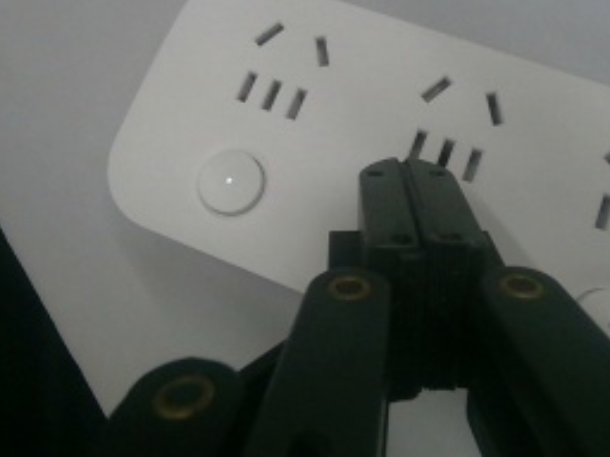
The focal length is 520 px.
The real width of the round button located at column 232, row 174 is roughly 1.5 centimetres.
